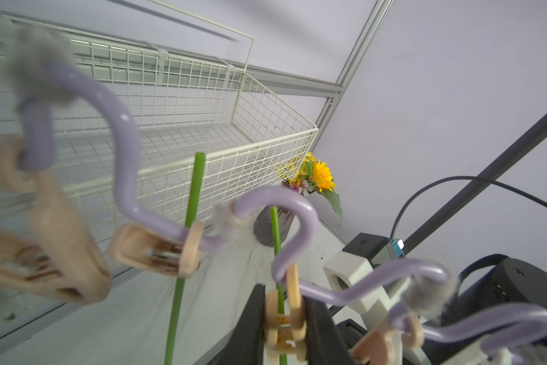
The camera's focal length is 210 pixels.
Relative to the fingertips, is the peach clothespin seen at <284, 328> or the sunflower bouquet nearer?
Answer: the peach clothespin
